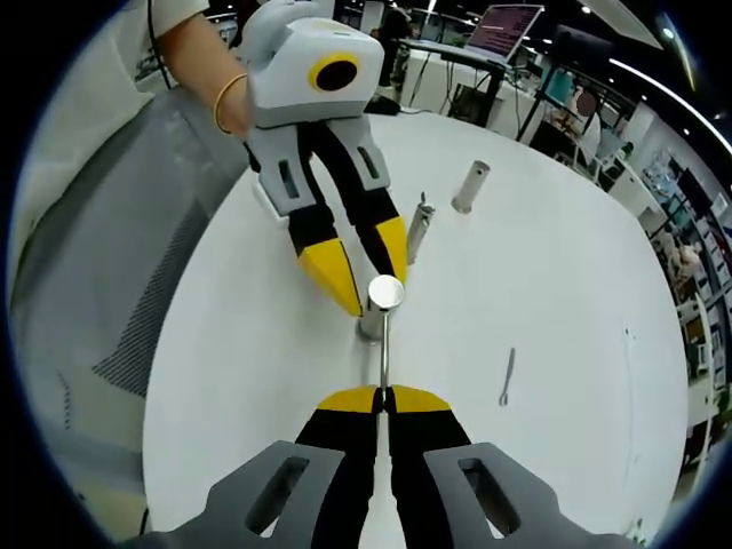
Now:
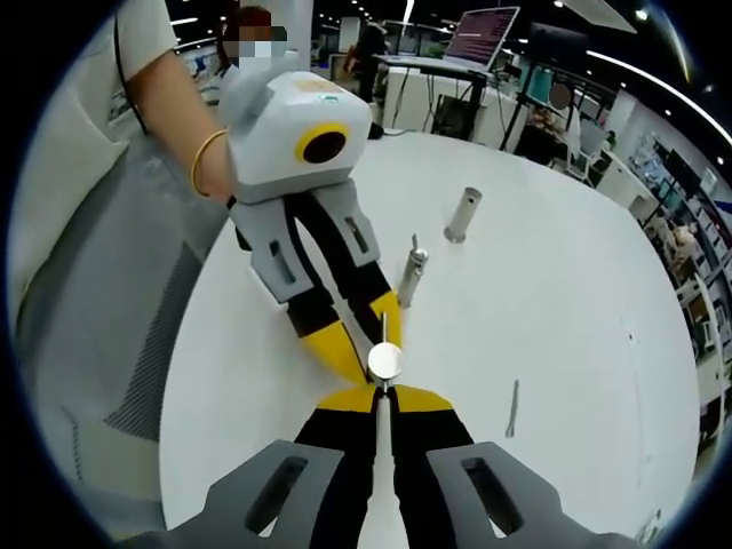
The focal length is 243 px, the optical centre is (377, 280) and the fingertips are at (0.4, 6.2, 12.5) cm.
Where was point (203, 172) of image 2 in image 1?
[224, 110]
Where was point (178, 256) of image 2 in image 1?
[188, 209]
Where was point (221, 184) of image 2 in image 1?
[240, 120]
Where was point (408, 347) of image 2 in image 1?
[409, 299]
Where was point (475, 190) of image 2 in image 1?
[484, 164]
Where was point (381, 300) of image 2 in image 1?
[387, 224]
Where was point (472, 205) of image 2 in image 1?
[479, 177]
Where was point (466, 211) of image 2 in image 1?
[473, 182]
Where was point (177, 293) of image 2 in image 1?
[182, 247]
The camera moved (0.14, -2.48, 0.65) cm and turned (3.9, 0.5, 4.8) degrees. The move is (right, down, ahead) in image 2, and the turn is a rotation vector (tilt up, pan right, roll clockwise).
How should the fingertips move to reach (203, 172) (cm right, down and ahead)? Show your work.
In image 1: (224, 110)
Lens distortion: too large to triangulate
Estimated depth ≈ 13.3 cm
Right of the camera ≈ -13.0 cm
Down from the camera ≈ -8.0 cm
From the fingertips = (right, down, depth) - fingertips = (-13.0, -8.0, 13.3) - (0.4, 6.2, 12.5) = (-13.4, -14.2, 0.8) cm
Between the fingers? no
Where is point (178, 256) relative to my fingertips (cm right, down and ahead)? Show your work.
In image 1: (188, 209)
Lens distortion: too large to triangulate
Estimated depth ≈ 20.6 cm
Right of the camera ≈ -22.4 cm
Down from the camera ≈ -2.6 cm
From the fingertips = (right, down, depth) - fingertips = (-22.4, -2.6, 20.6) - (0.4, 6.2, 12.5) = (-22.8, -8.8, 8.1) cm
Between the fingers? no
